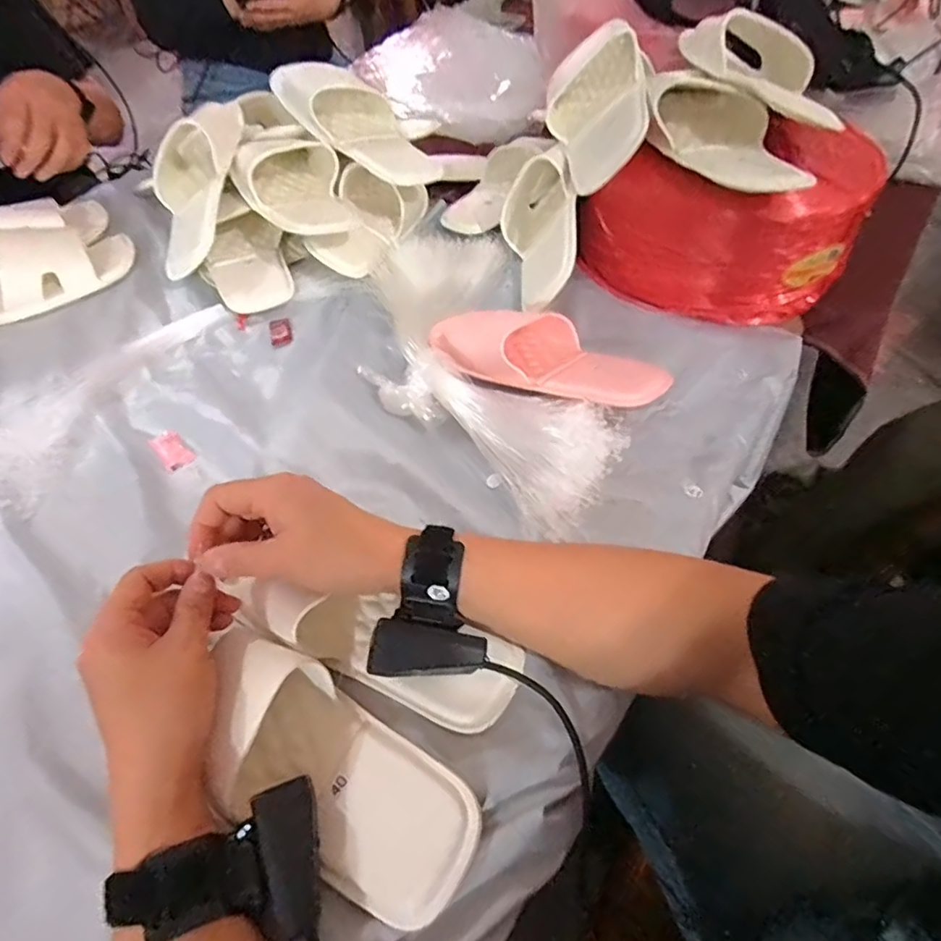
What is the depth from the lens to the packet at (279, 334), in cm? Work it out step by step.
Edges: (281, 318), (281, 347)
Real span across the view ≈ 3.1 cm
Span in pixels = 347 - 318 = 29 px
Focal length ≈ 570 px
Depth = focal length × real span / span in pixels = 570 × 3.1 / 29 = 60.9 cm
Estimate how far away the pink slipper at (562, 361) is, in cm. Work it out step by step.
Edges: (430, 331), (673, 379)
Real span across the view ≈ 23.3 cm
Span in pixels = √((673 - 430)² + (379 - 331)²) = 248 px
Depth = focal length × real span / span in pixels = 570 × 23.3 / 248 = 53.6 cm
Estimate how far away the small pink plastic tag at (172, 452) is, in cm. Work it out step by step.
Edges: (161, 433), (185, 467)
Real span across the view ≈ 3.7 cm
Span in pixels = √((185 - 161)² + (467 - 433)²) = 42 px
Depth = focal length × real span / span in pixels = 570 × 3.7 / 42 = 50.2 cm
